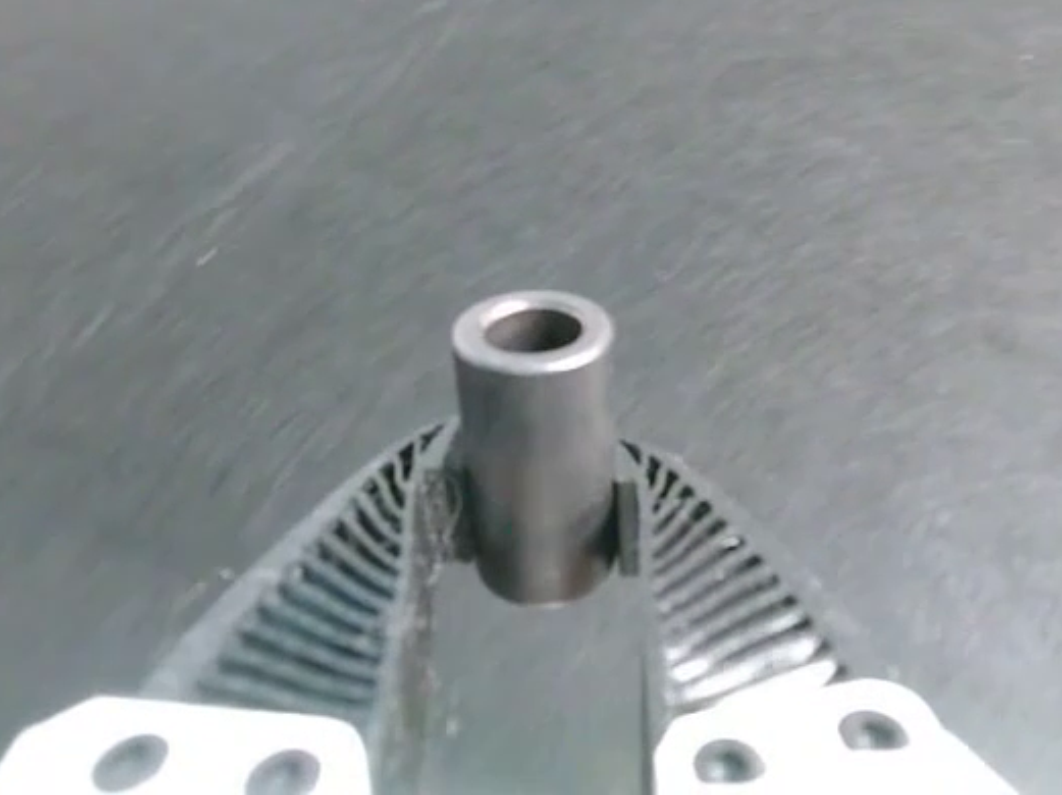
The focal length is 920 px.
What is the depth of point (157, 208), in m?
0.283
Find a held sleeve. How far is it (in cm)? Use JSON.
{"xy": [528, 408], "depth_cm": 10.8}
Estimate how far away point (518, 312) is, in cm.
12.1
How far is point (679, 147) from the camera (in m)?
0.307
